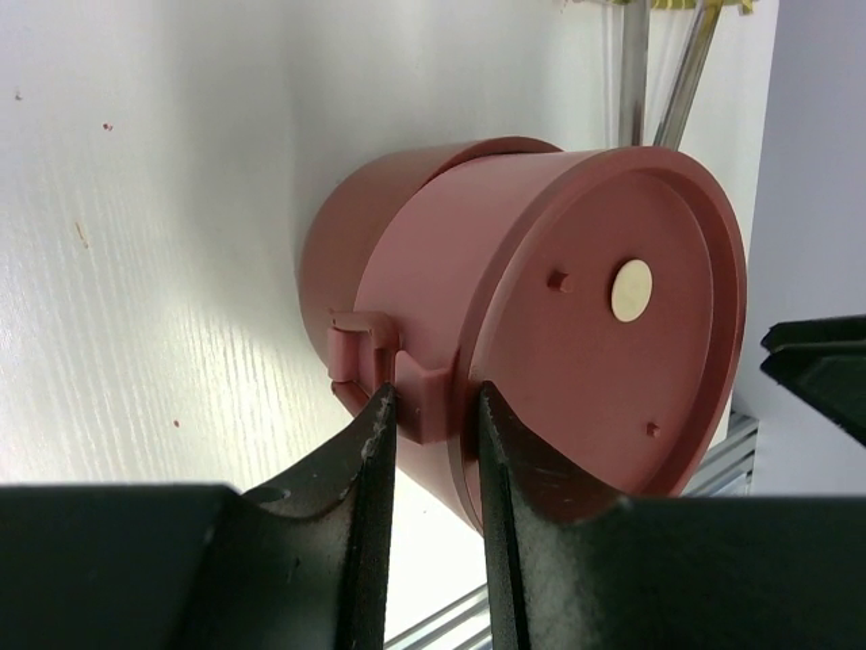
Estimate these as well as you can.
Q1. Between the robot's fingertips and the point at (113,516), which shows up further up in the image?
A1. the robot's fingertips

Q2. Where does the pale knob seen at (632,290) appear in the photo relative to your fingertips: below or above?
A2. above

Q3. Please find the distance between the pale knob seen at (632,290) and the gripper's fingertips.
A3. 7.7 cm

